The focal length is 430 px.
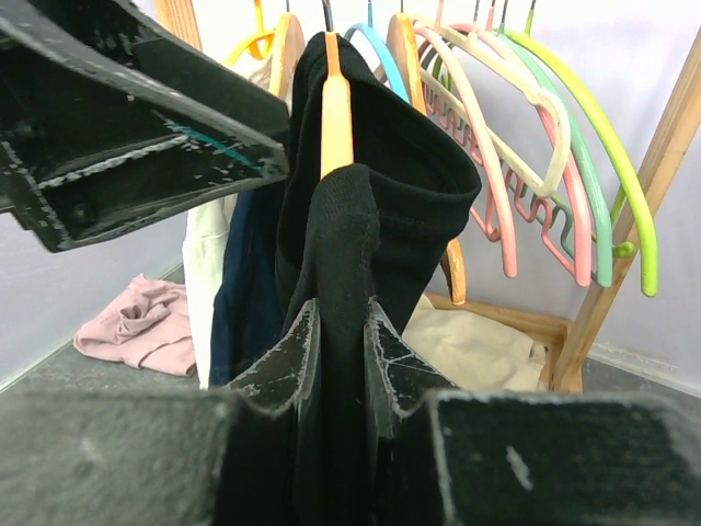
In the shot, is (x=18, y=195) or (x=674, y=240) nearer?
(x=18, y=195)

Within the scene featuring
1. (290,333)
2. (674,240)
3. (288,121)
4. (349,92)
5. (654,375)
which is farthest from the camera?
(654,375)

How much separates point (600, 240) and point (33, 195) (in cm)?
32.7

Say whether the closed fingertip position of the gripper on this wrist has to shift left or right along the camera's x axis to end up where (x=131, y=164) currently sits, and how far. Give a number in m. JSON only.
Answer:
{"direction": "left", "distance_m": 0.074}

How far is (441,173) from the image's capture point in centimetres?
19.9

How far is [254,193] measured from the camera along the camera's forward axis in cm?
31.5

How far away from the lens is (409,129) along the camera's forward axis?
0.645 ft

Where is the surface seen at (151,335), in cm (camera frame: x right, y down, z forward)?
(-35.1, 12.6, 75.1)

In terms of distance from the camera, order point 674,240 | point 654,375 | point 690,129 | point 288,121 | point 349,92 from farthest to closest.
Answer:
point 654,375
point 674,240
point 690,129
point 288,121
point 349,92

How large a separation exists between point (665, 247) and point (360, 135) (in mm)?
569

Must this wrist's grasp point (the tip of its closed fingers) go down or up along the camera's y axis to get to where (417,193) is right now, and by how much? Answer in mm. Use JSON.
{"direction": "up", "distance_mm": 46}

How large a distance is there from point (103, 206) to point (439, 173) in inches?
5.52

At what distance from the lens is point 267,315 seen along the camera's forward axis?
0.34 meters

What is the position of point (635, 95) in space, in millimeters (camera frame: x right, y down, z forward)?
(330, -195, 489)

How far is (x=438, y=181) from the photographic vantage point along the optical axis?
0.20 m

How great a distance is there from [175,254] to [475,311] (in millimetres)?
701

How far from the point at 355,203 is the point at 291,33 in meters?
0.36

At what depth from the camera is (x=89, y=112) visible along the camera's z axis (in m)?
0.14

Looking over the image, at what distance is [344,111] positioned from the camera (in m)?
0.16

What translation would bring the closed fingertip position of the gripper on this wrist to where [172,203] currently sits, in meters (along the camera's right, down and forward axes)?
(-0.063, -0.039, 0.006)

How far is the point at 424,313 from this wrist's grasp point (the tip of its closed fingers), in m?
0.59

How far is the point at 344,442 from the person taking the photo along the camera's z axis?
10.6 cm

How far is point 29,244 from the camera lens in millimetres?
739

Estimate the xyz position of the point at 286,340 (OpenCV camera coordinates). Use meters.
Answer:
(-0.016, 0.019, 0.108)

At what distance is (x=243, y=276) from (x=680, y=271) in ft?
1.96

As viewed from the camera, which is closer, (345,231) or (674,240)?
(345,231)
